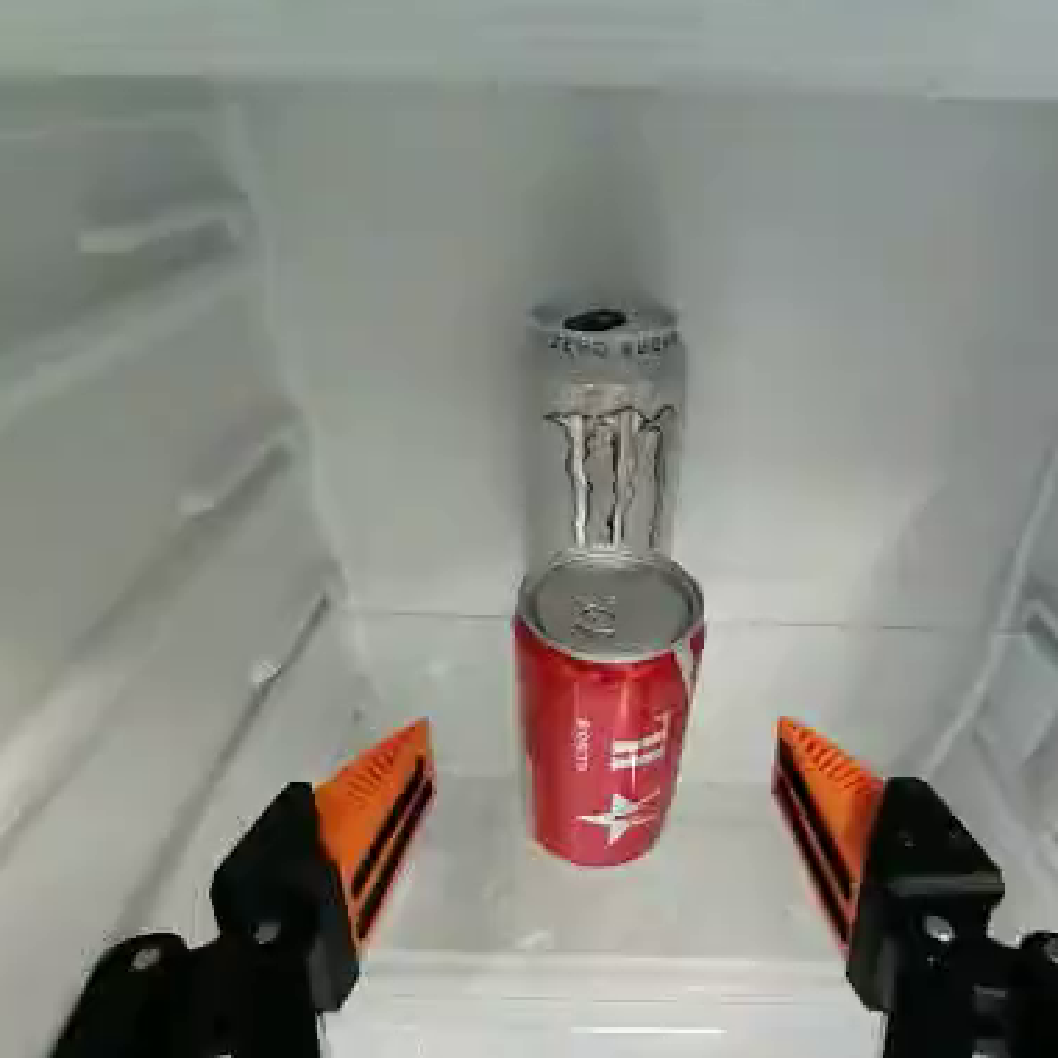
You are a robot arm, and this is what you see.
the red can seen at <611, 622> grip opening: 4.9 centimeters
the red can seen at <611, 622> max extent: 10.4 centimeters
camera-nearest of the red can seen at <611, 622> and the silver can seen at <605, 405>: the red can
